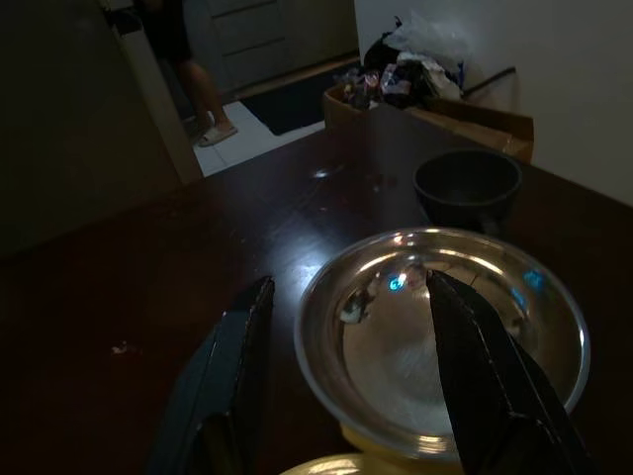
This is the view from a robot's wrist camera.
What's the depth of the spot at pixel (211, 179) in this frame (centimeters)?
57.9 cm.
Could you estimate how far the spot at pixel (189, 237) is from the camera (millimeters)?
471 mm.
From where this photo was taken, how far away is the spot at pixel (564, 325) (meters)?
0.229 m.
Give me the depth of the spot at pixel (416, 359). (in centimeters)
25.7 cm.
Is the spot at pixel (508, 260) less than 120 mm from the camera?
No.
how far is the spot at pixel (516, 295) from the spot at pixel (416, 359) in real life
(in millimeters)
78 mm.
